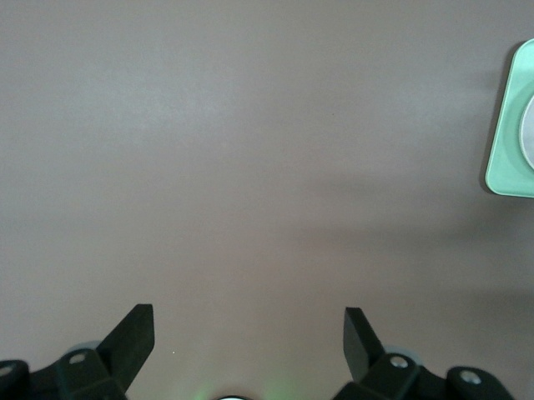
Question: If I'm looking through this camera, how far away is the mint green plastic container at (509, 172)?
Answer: 58.1 cm

